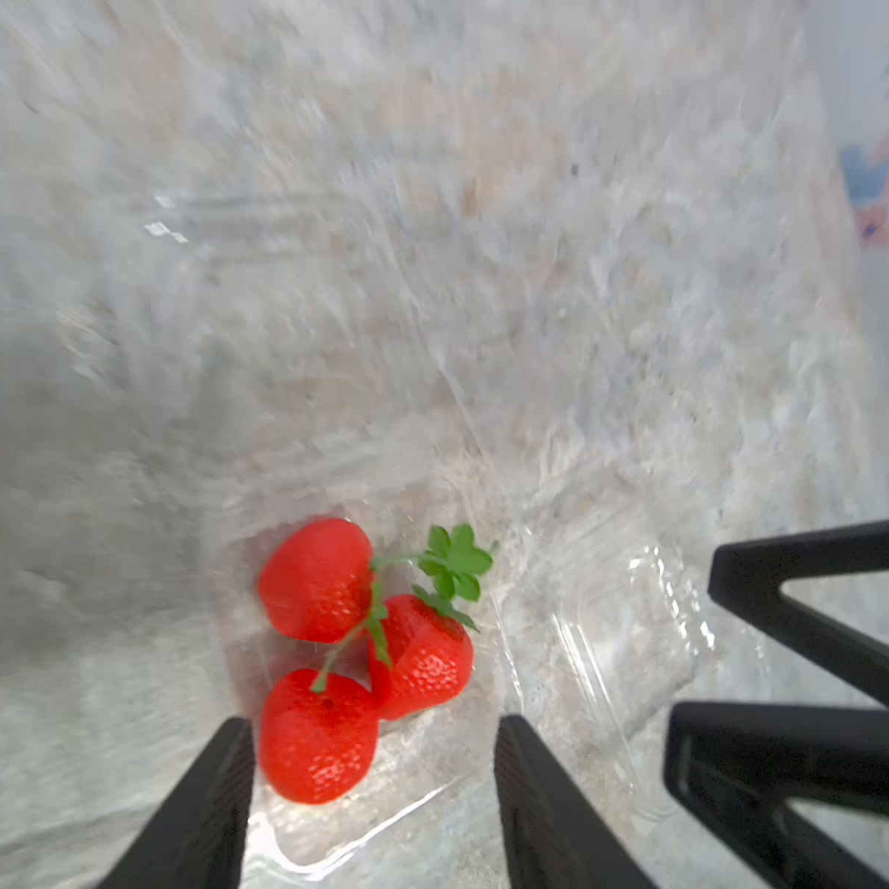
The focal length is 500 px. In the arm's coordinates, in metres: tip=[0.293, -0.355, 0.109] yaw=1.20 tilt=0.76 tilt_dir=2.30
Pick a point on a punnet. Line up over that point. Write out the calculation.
Punnet: at (315, 851)
Where the gripper would land: (274, 649)
Gap right in the image ≈ 0.017 m
Gap up in the image ≈ -0.065 m
Image right, in the arm's axes = (cos(yaw), sin(yaw)) = (cos(1.20), sin(1.20)) = (0.362, 0.932)
Image up, in the arm's axes = (-sin(yaw), cos(yaw)) = (-0.932, 0.362)
Move = gap right × image right + gap up × image up = 0.017 × (0.362, 0.932) + (-0.065) × (-0.932, 0.362) = (0.067, -0.008) m
Target = tip + move = (0.293, -0.355) + (0.067, -0.008) = (0.360, -0.363) m
Distance to move = √(0.067² + (-0.008)²) = 0.067 m
Lined up already (within 0.02 m)? 0.067 ≥ 0.02, so no
